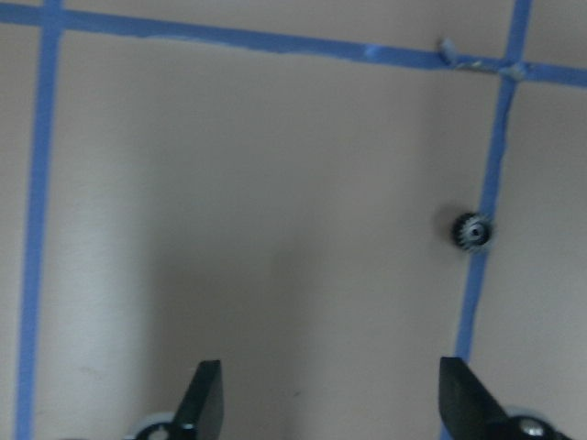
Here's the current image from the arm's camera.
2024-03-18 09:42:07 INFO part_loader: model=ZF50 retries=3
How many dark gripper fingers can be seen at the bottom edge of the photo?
There are two dark gripper fingers.
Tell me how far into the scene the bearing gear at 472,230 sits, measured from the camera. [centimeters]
Maybe 24.5 centimeters.
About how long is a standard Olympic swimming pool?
50 metres
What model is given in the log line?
ZF50
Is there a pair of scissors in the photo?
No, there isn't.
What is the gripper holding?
Nothing
